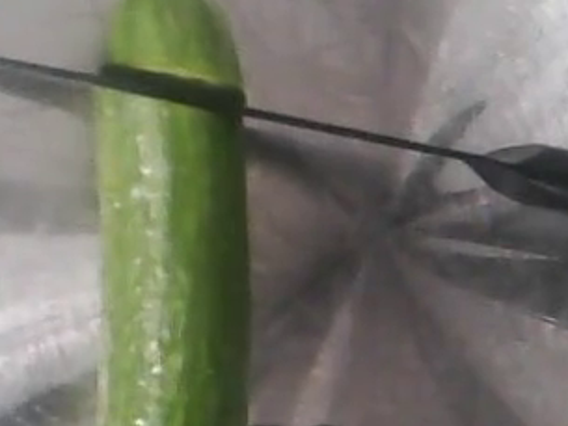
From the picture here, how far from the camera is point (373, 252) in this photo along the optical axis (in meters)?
0.175

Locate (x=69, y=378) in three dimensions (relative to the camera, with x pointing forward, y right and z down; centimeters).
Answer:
(15.6, -3.7, 2.8)

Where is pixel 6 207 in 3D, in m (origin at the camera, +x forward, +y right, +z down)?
(0.151, -0.046, -0.001)

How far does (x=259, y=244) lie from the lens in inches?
6.62

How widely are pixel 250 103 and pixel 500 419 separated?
8.1 cm

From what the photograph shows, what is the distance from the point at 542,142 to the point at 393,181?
0.110ft

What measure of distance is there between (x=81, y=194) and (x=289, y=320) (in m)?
0.045

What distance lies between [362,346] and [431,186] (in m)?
0.034

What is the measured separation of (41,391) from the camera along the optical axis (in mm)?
154

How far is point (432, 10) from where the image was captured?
0.581 feet

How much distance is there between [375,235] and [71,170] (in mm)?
58

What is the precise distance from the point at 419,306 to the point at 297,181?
0.115ft

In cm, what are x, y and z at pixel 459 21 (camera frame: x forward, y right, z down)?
(17.9, 3.4, -3.7)

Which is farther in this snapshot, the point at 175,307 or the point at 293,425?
the point at 293,425

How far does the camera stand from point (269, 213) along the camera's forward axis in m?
0.169

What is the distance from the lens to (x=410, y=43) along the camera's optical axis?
0.176 meters

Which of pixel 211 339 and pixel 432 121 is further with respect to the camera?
pixel 432 121

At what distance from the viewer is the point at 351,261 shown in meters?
0.174

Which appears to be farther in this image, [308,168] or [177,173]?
[308,168]

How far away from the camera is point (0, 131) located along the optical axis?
0.151m

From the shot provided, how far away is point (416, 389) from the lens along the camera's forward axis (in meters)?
0.177
